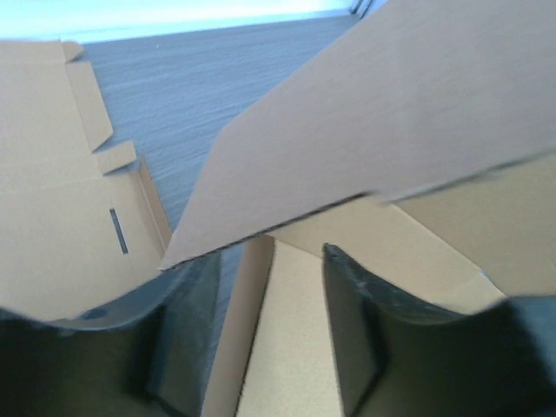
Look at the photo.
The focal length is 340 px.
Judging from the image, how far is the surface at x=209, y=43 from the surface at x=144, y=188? 266 millimetres
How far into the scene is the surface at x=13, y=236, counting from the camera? 288 millimetres
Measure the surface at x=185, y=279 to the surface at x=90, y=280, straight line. 241 millimetres
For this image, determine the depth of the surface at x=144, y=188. 349 millimetres
